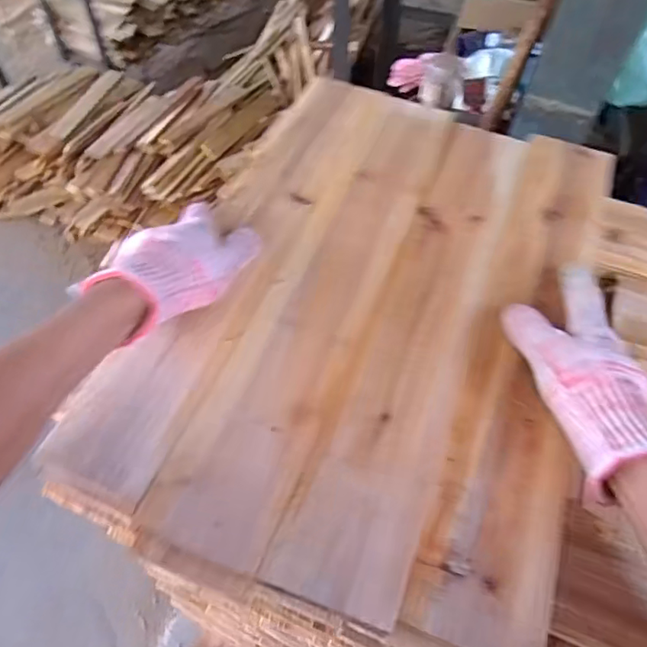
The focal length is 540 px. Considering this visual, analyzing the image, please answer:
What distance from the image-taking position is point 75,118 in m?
1.95

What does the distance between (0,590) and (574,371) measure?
1.61 m

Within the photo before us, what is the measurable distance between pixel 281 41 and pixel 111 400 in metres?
2.39

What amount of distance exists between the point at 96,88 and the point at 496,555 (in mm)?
2240

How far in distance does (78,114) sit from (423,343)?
199.6 centimetres

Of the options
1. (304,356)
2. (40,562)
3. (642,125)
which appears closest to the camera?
(304,356)

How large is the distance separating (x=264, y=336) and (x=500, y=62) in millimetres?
1069

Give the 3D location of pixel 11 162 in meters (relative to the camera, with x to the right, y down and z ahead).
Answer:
(-1.173, -0.604, 1.995)

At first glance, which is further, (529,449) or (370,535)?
(529,449)

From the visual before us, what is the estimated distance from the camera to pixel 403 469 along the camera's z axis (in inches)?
13.94

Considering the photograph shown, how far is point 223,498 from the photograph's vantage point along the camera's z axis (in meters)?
0.33

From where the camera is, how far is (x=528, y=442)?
37.2 cm

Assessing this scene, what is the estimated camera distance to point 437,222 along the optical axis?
0.49 meters

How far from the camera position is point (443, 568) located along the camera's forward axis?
12.56 inches

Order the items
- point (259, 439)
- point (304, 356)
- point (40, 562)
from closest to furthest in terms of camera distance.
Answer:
point (259, 439), point (304, 356), point (40, 562)

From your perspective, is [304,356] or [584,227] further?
[584,227]

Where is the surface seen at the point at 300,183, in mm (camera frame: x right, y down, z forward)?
(-22, -130, 507)

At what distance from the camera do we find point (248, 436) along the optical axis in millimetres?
359

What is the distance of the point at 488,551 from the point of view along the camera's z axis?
1.072 feet

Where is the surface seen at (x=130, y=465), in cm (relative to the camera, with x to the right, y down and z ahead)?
(-12.6, 9.3, 34.3)

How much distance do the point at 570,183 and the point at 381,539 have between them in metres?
0.39

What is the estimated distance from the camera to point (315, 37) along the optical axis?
2.40 metres

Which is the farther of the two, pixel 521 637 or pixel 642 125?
pixel 642 125
